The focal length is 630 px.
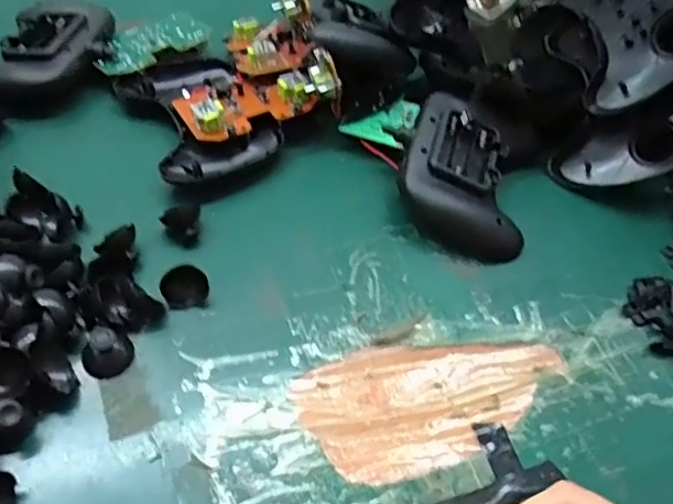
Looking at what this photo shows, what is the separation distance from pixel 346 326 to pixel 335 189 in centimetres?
10.9

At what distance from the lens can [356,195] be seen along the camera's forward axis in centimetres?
42.5

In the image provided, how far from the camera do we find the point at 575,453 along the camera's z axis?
13.00 inches

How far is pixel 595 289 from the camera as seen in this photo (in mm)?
398

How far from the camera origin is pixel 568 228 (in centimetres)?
42.7

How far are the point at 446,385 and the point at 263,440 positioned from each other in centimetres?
10.4

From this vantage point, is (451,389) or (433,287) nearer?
(451,389)

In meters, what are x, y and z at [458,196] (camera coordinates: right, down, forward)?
(0.076, -0.035, 0.394)

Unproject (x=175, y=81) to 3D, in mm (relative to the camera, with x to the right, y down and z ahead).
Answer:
(-118, -125, 452)

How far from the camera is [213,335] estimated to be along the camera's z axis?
0.347 metres

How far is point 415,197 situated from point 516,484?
172 millimetres

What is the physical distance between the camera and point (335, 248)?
0.395 metres

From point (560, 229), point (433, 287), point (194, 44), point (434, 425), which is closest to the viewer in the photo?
point (434, 425)

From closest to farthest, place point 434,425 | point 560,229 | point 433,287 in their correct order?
1. point 434,425
2. point 433,287
3. point 560,229

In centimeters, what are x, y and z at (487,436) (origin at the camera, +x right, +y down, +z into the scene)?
(7.8, 9.6, 33.0)

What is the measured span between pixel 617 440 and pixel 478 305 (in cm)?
10.2

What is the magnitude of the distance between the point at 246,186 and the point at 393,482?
0.690 feet

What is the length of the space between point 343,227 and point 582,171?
0.592 feet

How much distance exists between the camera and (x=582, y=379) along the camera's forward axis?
14.10 inches

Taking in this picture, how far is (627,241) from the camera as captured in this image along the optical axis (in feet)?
1.410

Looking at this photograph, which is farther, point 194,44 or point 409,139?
point 194,44

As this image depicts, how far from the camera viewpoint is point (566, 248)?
1.365 feet
